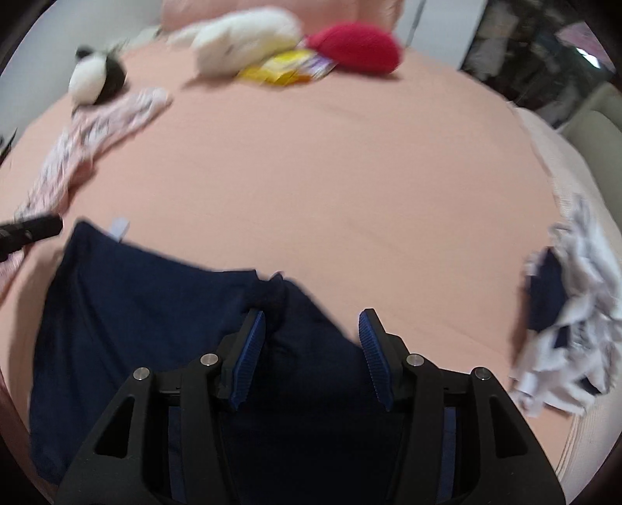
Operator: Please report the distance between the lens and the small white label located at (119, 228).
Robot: approximately 16.7 centimeters
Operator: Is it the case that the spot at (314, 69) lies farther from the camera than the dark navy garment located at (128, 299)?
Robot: yep
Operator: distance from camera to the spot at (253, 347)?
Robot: approximately 9.4 centimeters
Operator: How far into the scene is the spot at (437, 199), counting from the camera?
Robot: approximately 22.1 centimeters
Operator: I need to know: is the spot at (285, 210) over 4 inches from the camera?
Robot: yep
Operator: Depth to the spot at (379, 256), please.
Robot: approximately 18.2 centimeters
